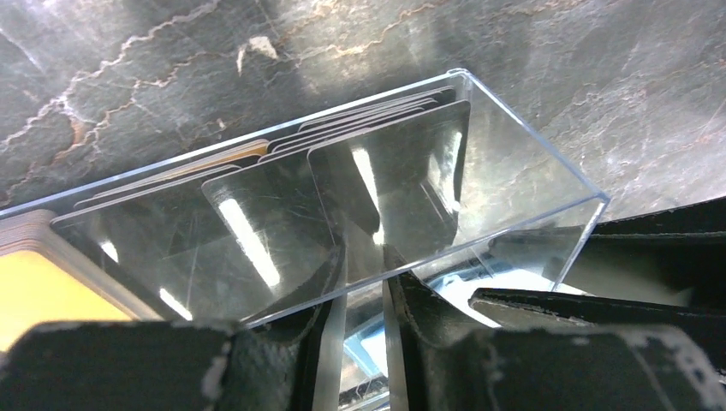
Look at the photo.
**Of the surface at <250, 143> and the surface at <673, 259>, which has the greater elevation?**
The surface at <673, 259>

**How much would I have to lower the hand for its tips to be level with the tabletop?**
2 cm

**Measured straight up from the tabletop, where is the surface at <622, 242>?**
6 cm

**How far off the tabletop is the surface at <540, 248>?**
4 cm

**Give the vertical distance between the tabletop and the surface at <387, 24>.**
0 cm

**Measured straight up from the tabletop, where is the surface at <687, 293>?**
8 cm

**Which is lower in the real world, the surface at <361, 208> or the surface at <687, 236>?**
The surface at <361, 208>

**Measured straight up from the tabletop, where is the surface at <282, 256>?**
2 cm

